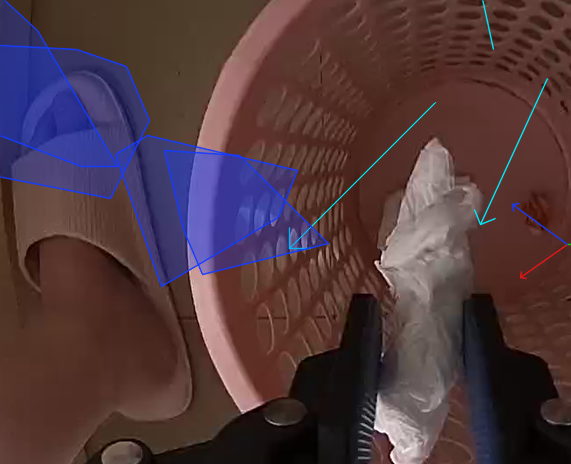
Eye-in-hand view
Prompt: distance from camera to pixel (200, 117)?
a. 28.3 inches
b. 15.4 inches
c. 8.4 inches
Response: b

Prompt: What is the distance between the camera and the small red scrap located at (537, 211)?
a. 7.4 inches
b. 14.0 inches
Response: b

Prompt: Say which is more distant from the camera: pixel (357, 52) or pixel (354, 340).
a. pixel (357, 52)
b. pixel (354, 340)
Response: a

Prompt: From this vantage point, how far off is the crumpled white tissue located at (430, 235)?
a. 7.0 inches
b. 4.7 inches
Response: b

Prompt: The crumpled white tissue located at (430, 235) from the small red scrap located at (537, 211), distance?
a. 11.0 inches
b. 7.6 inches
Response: a

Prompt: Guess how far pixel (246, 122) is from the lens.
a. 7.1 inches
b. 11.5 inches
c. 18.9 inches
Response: a

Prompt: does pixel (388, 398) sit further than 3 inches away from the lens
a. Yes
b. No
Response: a

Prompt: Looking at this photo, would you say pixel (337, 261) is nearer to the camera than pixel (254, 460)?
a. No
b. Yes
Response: a

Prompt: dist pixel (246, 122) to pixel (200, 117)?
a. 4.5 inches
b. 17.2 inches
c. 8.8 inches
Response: c

